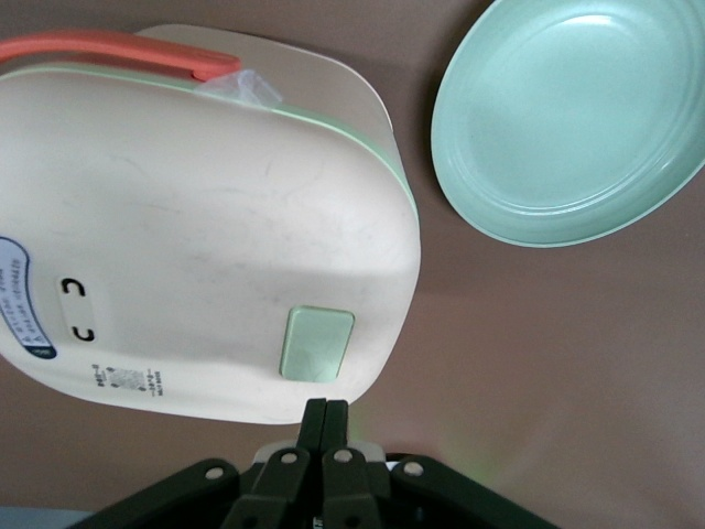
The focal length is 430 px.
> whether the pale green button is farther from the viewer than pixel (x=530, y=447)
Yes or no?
No.
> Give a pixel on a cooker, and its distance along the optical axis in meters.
(x=187, y=244), 0.146m
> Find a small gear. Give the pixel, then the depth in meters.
I'd need a view that shows the small gear, and this one doesn't.
